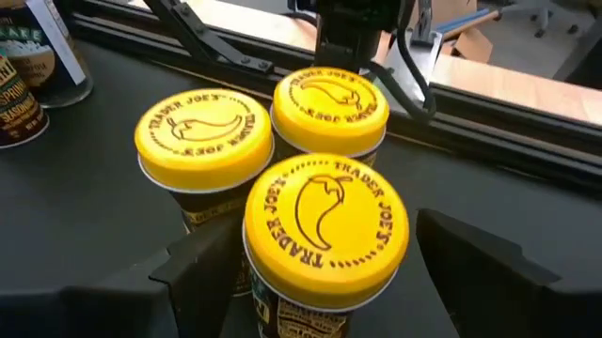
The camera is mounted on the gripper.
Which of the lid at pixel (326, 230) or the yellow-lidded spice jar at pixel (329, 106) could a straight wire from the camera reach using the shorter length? The lid
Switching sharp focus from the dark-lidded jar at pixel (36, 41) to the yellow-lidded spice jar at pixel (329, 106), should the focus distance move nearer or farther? Nearer
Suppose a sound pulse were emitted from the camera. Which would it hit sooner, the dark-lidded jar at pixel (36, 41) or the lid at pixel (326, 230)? The lid
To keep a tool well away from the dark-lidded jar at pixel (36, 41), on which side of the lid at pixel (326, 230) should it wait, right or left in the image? Right
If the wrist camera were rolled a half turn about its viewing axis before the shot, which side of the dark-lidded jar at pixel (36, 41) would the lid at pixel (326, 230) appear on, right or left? Left
